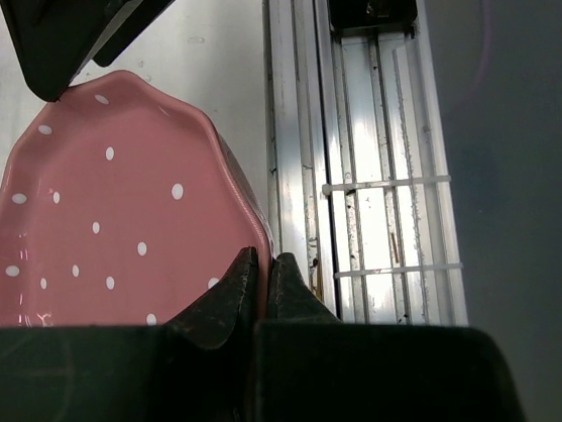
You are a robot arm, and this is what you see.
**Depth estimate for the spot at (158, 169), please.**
I'd say 18.1 cm.

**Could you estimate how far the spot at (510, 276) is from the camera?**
About 28.2 cm.

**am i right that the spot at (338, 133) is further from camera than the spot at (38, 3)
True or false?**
true

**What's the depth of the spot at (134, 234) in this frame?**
The camera is 18.9 cm from the spot at (134, 234).

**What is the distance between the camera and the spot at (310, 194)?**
It's about 30.8 cm away.

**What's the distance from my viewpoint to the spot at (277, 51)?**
About 33.6 cm.

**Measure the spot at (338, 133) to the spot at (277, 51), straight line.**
Around 9.0 cm, point to point.

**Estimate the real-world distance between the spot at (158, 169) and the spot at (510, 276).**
roughly 25.2 cm

